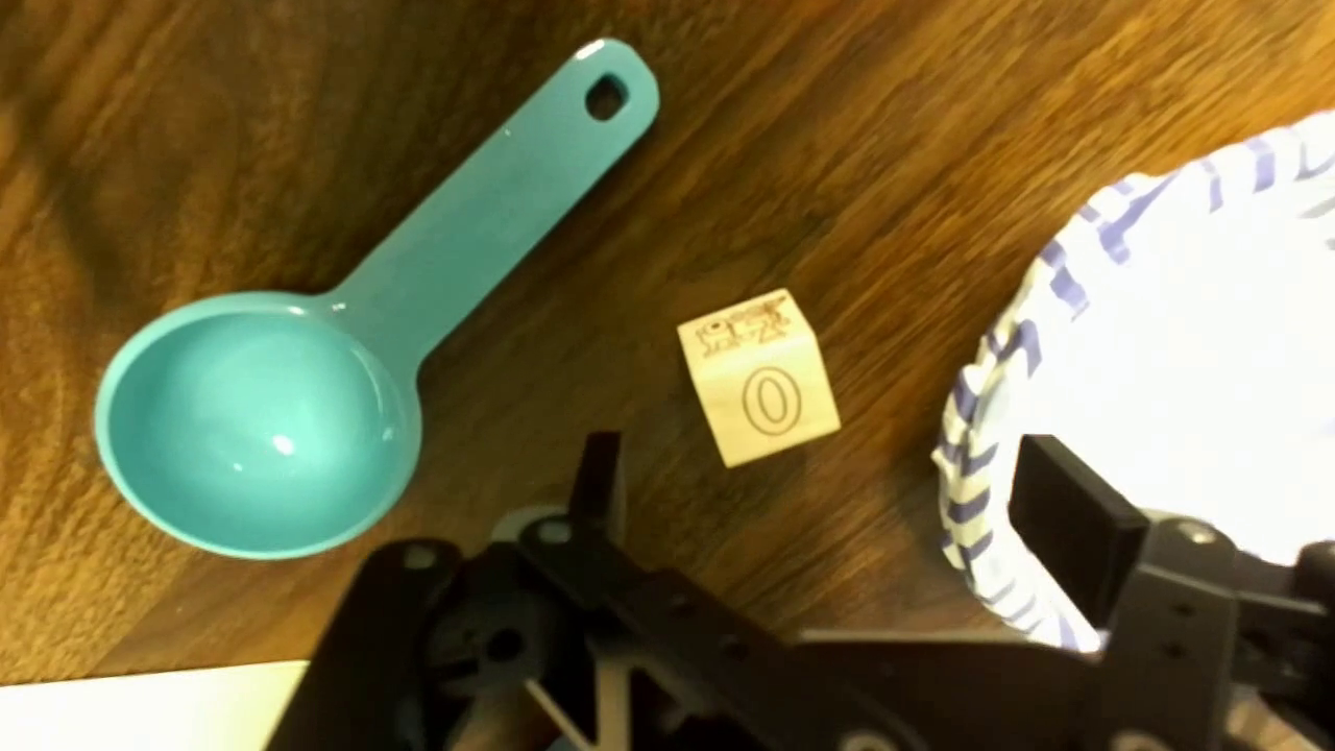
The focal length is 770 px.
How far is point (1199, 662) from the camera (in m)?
0.083
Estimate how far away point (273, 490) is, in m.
0.181
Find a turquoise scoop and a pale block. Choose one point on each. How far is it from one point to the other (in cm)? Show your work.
Turquoise scoop: pixel (257, 413), depth ≈ 17.8 cm
Pale block: pixel (748, 345), depth ≈ 18.5 cm
Gap in the image plane ≈ 11.6 cm
Depth gap = 18.5 − 17.8 = 0.7 cm
Distance = √(gap in the image plane² + depth gap²) = √(11.6² + 0.7²) = 11.6 cm
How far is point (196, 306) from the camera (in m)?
0.153
